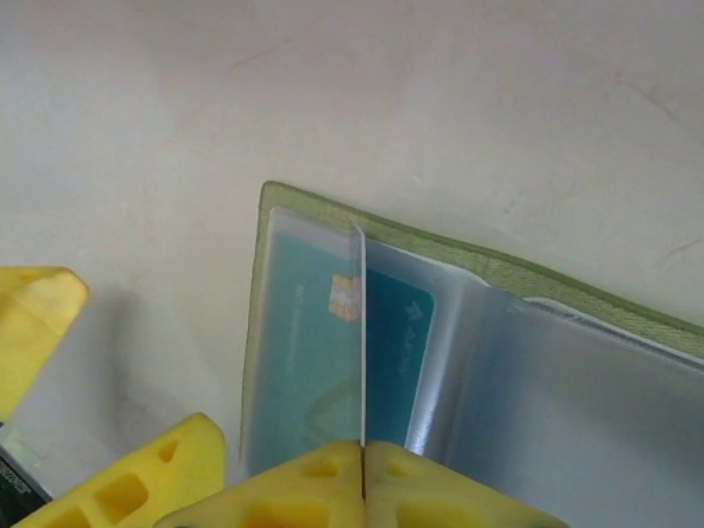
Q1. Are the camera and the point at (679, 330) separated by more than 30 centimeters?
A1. no

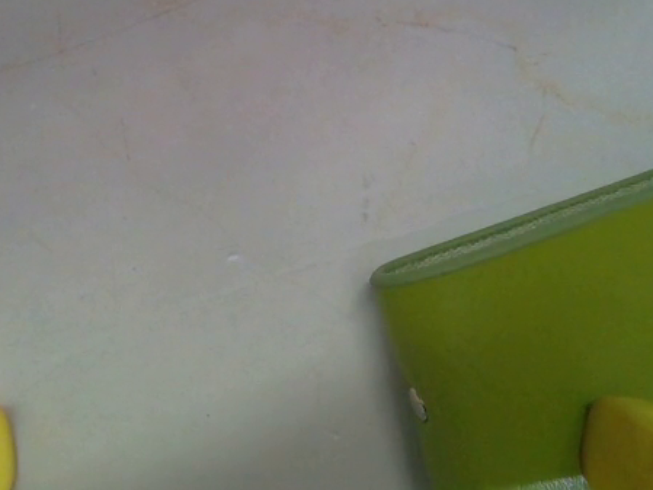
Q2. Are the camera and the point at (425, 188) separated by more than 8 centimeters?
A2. yes

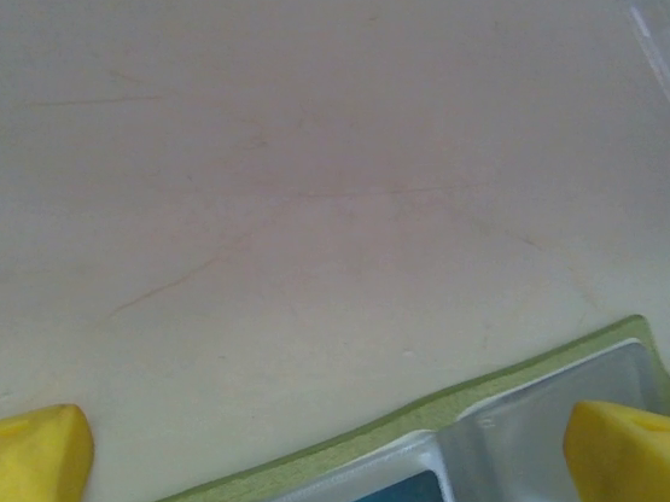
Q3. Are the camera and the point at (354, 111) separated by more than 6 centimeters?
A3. yes

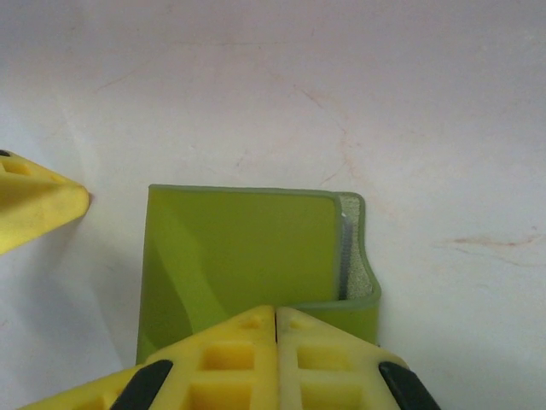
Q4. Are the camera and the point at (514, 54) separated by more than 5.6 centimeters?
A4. yes

